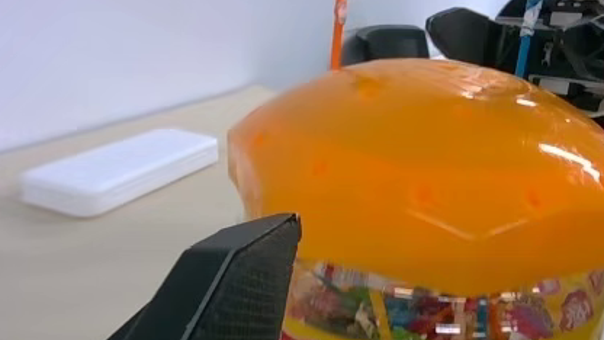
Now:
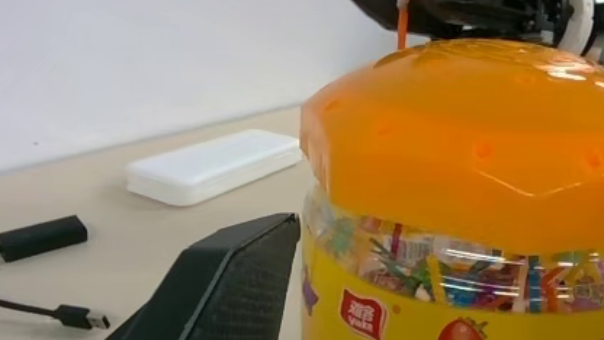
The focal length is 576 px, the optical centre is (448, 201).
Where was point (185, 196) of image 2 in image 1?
[89, 206]
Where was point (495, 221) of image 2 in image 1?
[438, 263]
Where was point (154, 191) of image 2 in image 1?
[56, 201]
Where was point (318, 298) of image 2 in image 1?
hidden
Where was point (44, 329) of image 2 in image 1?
out of view
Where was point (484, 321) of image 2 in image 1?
out of view
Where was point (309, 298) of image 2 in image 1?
hidden
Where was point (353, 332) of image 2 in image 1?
out of view
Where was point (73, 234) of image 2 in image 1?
out of view
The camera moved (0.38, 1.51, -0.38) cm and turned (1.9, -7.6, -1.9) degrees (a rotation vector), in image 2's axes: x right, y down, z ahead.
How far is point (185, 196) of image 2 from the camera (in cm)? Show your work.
In image 1: (89, 206)
Lens distortion: small
Without the rotation = (89, 206) rotated by (-1.9, 7.6, 1.9) degrees = (187, 214)
Disparity in y = 214 - 196 = 18 px
Pixels from centre = 214 - 201 = 13 px
Depth = (focal length * move down - pixels from centre * move ahead) / disparity = (576 * 1.51 - 13 * (-0.38)) / 18 = (869.76 - (-4.94)) / 18 = 874.7 / 18 = 48.6 cm
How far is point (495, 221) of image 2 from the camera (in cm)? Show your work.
In image 1: (438, 263)
Lens distortion: small
Without the rotation = (438, 263) rotated by (-1.9, 7.6, 1.9) degrees = (512, 284)
Disparity in y = 284 - 221 = 63 px
Pixels from centre = 284 - 201 = 83 px
Depth = (focal length * move down - pixels from centre * move ahead) / disparity = (576 * 1.51 - 83 * (-0.38)) / 63 = (869.76 - (-31.54)) / 63 = 901.3 / 63 = 14.3 cm
